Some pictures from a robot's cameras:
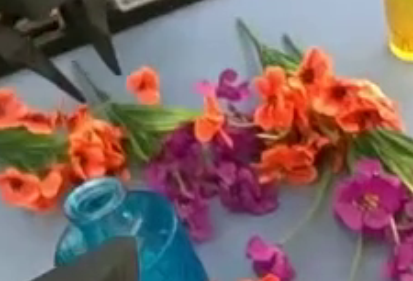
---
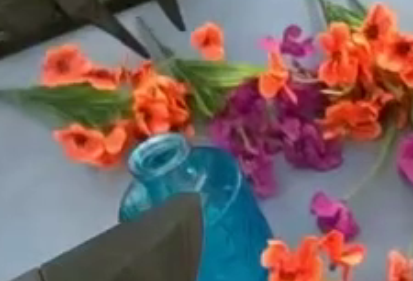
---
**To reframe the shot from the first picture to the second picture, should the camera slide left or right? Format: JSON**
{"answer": "left"}

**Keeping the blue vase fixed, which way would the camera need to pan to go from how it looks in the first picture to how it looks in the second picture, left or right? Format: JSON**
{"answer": "left"}

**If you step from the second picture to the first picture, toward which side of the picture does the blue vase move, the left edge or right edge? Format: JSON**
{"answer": "left edge"}

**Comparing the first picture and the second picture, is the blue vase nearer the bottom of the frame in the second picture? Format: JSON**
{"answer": "no"}

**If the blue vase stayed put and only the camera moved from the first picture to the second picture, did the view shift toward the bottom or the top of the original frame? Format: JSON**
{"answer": "the bottom"}

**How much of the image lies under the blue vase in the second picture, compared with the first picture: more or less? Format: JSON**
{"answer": "more"}

